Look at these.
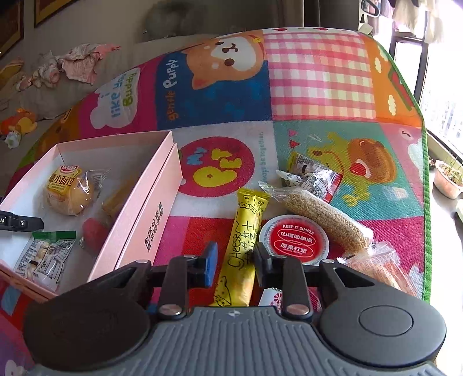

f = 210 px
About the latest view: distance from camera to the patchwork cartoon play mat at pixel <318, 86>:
311mm.
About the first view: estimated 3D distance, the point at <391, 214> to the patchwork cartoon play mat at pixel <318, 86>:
234mm.
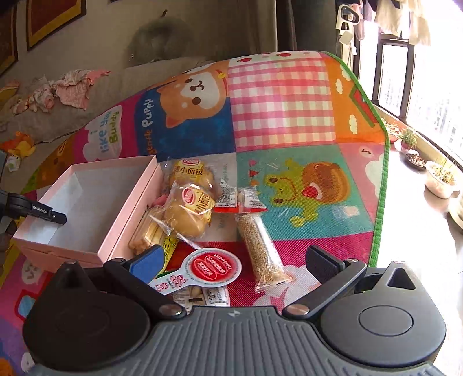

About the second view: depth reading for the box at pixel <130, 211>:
237mm.
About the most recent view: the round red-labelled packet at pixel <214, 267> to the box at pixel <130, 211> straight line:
122mm.
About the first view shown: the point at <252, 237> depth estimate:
138mm.
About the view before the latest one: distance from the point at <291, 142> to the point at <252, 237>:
213mm.
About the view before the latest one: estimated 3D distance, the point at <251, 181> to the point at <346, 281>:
197mm.
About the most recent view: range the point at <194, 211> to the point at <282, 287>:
134mm.
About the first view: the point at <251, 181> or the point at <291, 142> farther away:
The point at <291, 142>.
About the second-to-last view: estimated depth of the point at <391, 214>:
208mm.
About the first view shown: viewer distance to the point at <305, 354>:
38mm.
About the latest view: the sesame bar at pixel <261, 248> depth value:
228mm.
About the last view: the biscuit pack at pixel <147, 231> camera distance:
233mm.
